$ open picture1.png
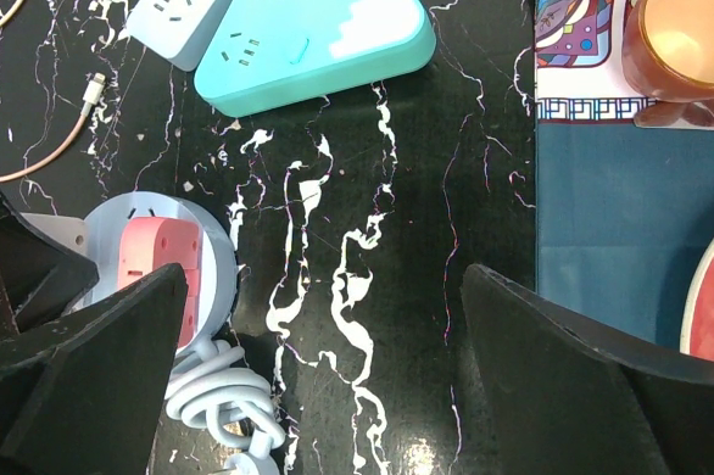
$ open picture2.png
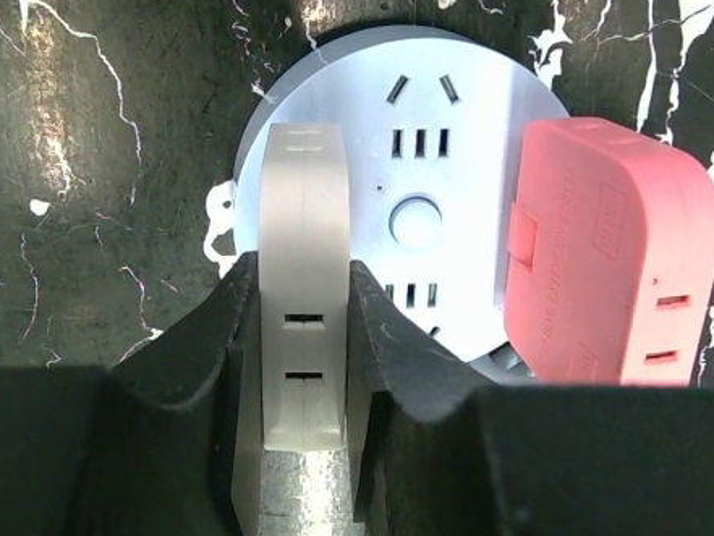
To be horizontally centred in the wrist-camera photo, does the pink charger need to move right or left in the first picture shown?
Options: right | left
right
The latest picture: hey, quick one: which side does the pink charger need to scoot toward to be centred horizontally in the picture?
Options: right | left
left
